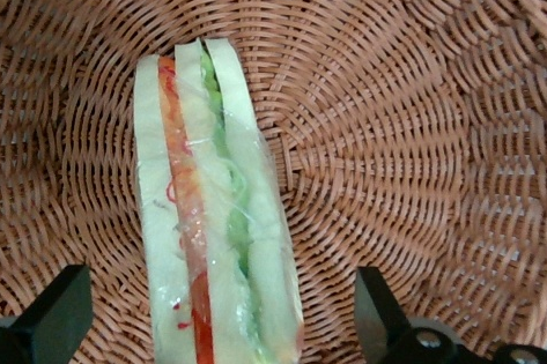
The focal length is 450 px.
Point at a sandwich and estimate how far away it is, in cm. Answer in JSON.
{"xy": [216, 229], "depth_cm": 15.0}
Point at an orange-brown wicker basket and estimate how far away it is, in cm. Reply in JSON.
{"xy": [442, 78], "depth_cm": 22.9}
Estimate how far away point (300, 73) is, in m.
0.23
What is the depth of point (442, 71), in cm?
22.8
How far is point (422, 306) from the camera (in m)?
0.23
